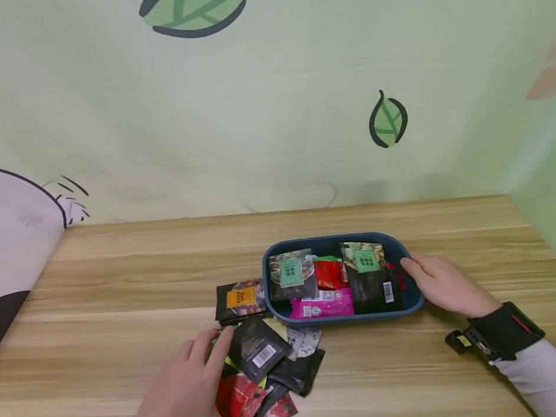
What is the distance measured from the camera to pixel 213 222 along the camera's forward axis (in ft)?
2.254

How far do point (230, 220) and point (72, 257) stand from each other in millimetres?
359

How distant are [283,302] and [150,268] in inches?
11.67

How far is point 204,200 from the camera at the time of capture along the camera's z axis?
0.658 m

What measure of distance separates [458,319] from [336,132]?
39.0cm

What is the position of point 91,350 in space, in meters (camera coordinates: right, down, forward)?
(-0.307, 0.261, 0.484)

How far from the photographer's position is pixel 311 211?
0.694 m

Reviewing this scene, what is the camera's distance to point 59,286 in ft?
1.945

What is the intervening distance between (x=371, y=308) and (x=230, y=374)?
0.797 ft

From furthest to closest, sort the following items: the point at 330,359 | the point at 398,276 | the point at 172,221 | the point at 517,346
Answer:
the point at 172,221
the point at 398,276
the point at 330,359
the point at 517,346

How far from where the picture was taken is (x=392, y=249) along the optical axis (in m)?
0.545

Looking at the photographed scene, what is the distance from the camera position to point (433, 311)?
0.511m

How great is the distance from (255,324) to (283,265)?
113 millimetres

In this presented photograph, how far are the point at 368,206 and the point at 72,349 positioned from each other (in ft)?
2.095

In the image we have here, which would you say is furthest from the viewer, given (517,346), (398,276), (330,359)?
(398,276)

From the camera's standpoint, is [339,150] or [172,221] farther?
[172,221]

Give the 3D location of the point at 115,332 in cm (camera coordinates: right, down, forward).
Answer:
(-27.8, 23.6, 50.5)

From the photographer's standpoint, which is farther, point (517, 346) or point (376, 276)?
point (376, 276)

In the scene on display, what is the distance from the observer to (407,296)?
518mm

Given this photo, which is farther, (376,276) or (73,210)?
(73,210)

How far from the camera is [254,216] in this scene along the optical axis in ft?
2.256

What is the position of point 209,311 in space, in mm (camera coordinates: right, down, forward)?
(-121, 202, 530)

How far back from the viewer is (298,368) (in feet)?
1.482
